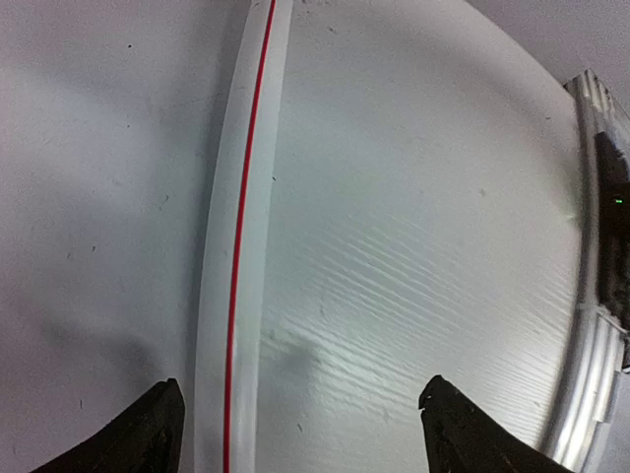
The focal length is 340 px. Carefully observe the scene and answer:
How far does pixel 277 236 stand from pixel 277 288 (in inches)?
0.95

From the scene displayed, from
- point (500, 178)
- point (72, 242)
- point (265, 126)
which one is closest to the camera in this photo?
point (72, 242)

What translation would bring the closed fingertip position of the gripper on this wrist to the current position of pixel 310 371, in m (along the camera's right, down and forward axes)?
(0.001, 0.012, 0.050)

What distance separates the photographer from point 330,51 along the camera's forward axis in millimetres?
193

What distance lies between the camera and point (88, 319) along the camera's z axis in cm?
12.3

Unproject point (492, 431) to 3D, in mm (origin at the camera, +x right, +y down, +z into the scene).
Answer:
(49, 53, 68)

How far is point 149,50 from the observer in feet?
0.53

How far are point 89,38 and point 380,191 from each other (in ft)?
0.65

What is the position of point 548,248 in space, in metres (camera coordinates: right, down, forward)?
(0.183, 0.014, 0.207)

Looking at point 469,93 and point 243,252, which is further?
point 469,93

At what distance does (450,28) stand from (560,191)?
17.2cm

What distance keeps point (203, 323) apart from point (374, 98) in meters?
0.16

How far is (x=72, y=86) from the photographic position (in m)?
0.14

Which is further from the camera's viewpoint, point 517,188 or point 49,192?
point 517,188

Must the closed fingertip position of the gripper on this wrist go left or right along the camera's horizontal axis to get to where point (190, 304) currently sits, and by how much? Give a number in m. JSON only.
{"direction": "left", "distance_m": 0.051}

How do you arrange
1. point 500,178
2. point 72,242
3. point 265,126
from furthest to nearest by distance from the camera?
point 500,178
point 265,126
point 72,242

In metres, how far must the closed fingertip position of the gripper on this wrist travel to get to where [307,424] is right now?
0.06

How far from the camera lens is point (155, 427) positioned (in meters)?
0.08

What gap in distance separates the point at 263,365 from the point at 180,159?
10.3 centimetres

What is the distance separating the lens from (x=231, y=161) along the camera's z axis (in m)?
0.16

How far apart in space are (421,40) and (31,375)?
1.067ft

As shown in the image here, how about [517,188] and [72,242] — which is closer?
[72,242]

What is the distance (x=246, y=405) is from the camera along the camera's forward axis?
5.23 inches

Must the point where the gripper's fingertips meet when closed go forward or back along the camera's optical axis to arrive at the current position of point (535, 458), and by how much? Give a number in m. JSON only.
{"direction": "back", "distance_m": 0.040}

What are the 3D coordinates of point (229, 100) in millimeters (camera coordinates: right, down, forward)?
(-41, -69, 166)

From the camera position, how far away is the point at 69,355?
0.381ft

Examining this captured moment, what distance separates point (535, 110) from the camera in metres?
0.25
